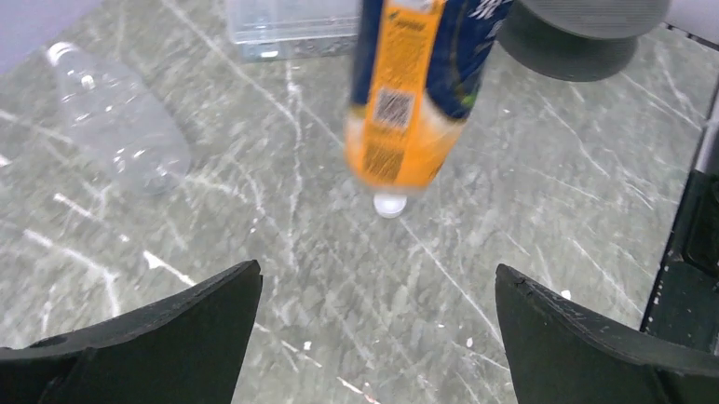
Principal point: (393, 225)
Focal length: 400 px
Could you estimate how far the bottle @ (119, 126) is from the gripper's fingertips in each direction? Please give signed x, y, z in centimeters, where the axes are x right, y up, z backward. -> (-26.6, 11.7, -24.6)
